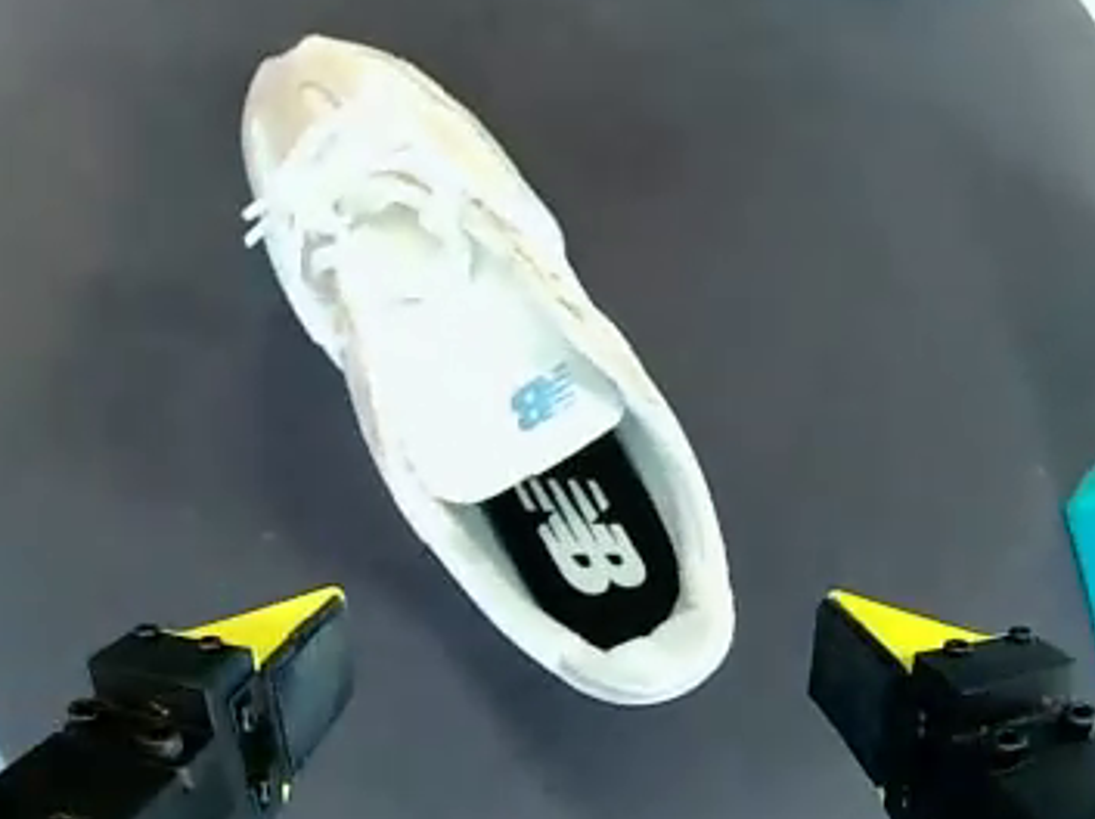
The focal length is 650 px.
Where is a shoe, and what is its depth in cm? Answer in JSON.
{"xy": [525, 442], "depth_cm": 18.4}
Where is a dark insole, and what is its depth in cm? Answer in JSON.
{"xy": [587, 541], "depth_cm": 23.9}
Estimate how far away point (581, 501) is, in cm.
24.0
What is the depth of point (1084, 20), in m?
0.380
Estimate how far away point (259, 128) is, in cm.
21.6
